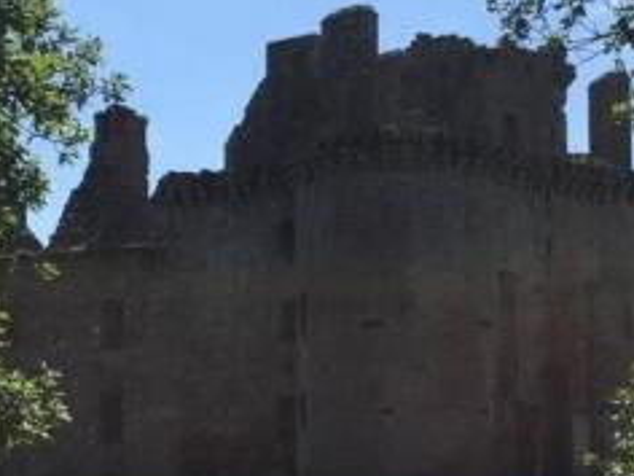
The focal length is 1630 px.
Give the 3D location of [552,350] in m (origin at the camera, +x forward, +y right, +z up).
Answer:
(48.56, 6.96, -3.36)

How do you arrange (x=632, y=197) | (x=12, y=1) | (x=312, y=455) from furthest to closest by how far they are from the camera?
(x=632, y=197), (x=312, y=455), (x=12, y=1)

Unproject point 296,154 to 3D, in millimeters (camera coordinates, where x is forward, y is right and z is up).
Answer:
(47853, -599, 2414)

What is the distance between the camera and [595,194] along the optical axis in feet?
165

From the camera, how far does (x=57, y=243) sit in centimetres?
5276

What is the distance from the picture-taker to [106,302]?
169ft

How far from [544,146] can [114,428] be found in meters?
15.8

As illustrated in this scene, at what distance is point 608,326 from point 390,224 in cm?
1012

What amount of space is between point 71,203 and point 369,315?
14.5 metres

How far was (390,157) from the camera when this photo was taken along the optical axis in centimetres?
4430

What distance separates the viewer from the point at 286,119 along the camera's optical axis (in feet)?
164

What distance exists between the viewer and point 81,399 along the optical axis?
167 ft

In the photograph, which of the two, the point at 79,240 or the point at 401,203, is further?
the point at 79,240

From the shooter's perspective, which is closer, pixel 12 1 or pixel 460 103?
pixel 12 1

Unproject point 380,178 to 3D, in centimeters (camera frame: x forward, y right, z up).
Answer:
(4434, 169, 158)

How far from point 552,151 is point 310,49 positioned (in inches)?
309

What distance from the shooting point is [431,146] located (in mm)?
44527

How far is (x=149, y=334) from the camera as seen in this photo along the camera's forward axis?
50.6 m

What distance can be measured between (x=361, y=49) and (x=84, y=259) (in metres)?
12.0

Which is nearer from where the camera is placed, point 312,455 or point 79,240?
point 312,455

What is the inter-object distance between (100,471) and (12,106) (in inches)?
1600

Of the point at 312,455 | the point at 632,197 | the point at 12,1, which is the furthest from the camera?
the point at 632,197

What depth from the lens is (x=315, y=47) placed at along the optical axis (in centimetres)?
4928
